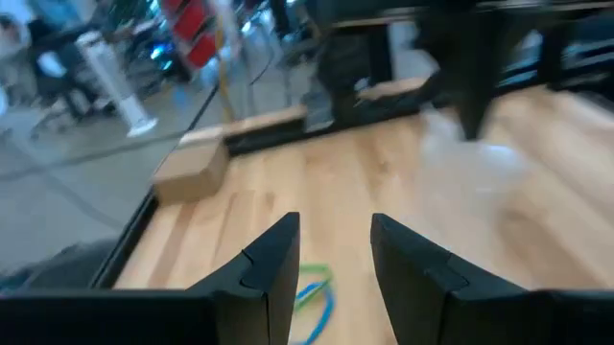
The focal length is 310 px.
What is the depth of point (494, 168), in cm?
41.4
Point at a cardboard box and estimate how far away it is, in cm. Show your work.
Location: (188, 176)
Opposite edges: (153, 182), (226, 164)
Size in pixels = √((226 − 153)² + (182 − 164)²) = 75 px
Actual size ≈ 12.7 cm
Distance from the camera = focal length × actual size ÷ size in pixels = 310 × 12.7 ÷ 75 = 52.5 cm
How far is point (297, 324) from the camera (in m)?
0.30
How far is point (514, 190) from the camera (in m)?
0.38
